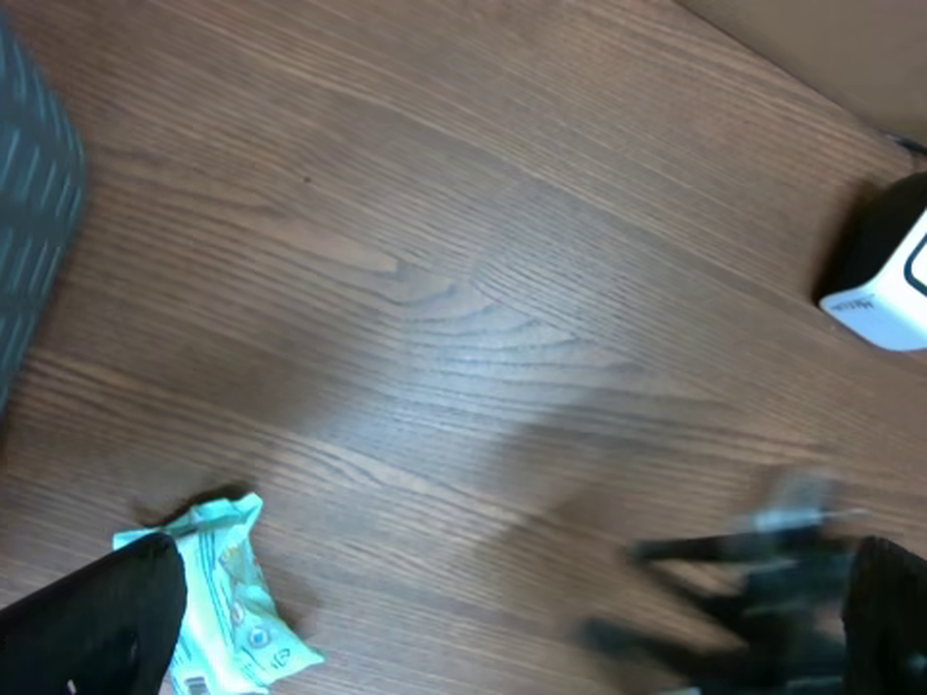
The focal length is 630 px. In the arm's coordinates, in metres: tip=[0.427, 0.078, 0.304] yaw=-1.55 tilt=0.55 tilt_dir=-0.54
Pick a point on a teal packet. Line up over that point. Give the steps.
Teal packet: at (242, 649)
Where the gripper would land: (351, 401)
Gap right in the picture ≈ -0.060 m
Gap up in the picture ≈ -0.128 m
Picture right, in the arm's axes = (cos(yaw), sin(yaw)) = (cos(-1.55), sin(-1.55)) = (0.021, -1.000)
Picture up, in the arm's axes = (-sin(yaw), cos(yaw)) = (1.000, 0.021)
Move = gap right × picture right + gap up × picture up = -0.060 × (0.021, -1.000) + (-0.128) × (1.000, 0.021) = (-0.129, 0.057) m
New position = tip + move = (0.427, 0.078) + (-0.129, 0.057) = (0.298, 0.135) m
Length of the move = √((-0.129)² + 0.057²) = 0.141 m
Lined up before moving (within 0.02 m)? 0.141 ≥ 0.02, so no
